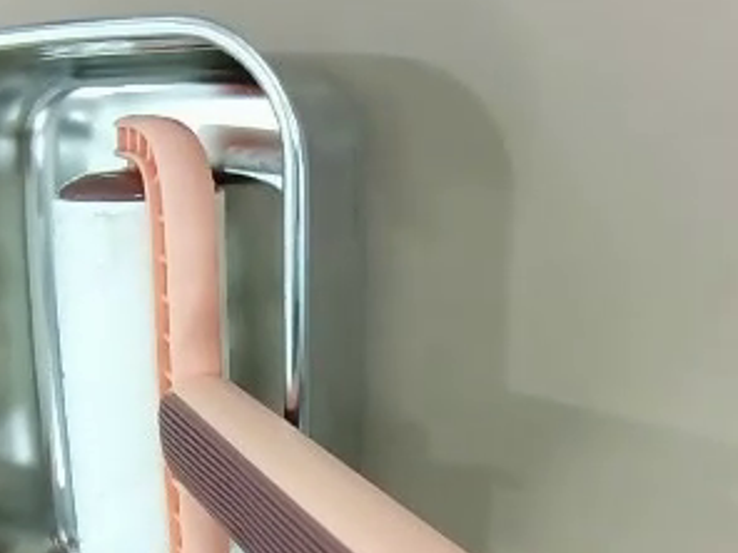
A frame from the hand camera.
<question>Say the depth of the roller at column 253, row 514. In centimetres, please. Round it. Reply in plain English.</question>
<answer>Its depth is about 16 centimetres.</answer>
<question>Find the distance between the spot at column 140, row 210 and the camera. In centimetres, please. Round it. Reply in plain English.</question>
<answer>Roughly 20 centimetres.</answer>
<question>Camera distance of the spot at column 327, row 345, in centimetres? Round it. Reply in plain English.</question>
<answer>Looks like 20 centimetres.</answer>
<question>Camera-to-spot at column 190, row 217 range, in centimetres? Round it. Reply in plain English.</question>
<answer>It's roughly 19 centimetres from the lens.</answer>
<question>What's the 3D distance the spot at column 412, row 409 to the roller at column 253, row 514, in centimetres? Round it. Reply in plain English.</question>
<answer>~8 centimetres</answer>
